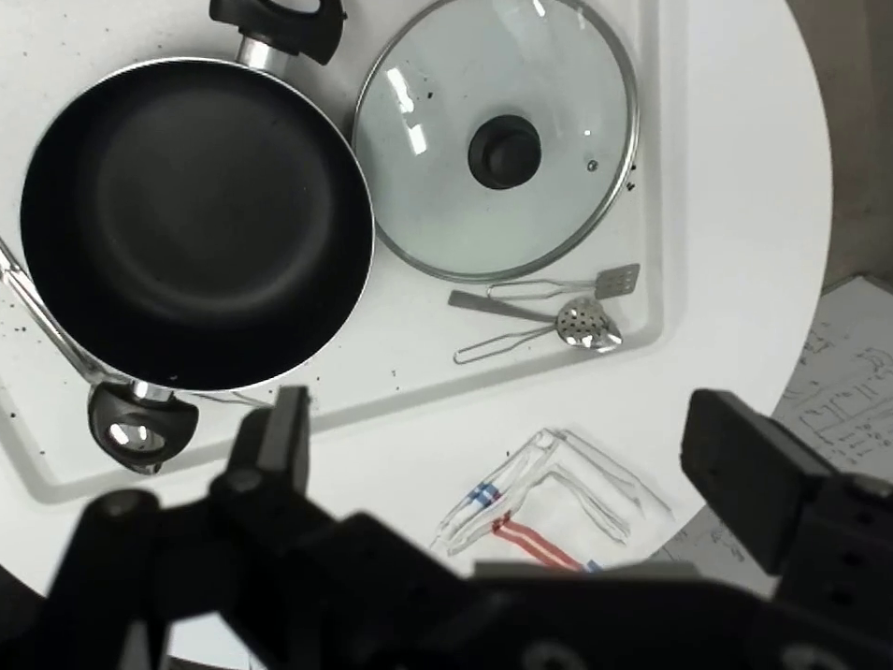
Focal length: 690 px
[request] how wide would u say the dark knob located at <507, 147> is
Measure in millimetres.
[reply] ~58mm
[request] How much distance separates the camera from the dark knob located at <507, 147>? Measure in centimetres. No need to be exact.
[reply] ~54cm
